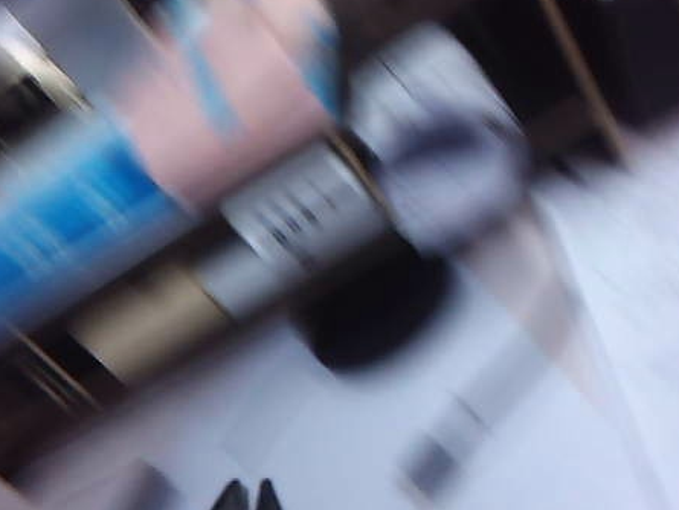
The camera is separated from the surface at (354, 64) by 463 mm.
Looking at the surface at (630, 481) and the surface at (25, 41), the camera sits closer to the surface at (630, 481).
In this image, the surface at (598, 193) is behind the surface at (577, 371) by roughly 83 mm.
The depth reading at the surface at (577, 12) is 406 mm.
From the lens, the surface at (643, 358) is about 297 mm away.
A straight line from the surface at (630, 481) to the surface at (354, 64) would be 306 mm long.
